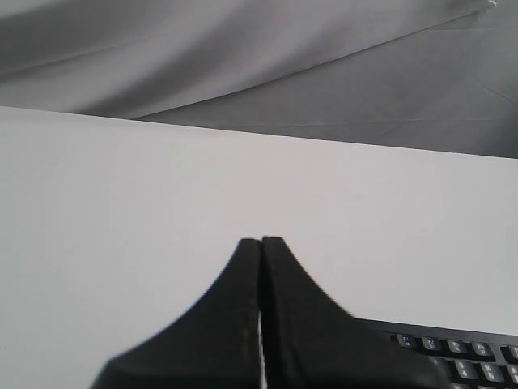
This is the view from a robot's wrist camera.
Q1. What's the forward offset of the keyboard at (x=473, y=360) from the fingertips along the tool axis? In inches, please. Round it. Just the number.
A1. 5

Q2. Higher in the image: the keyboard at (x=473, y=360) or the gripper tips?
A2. the gripper tips

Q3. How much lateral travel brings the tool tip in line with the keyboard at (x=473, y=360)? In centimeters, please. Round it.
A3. 15 right

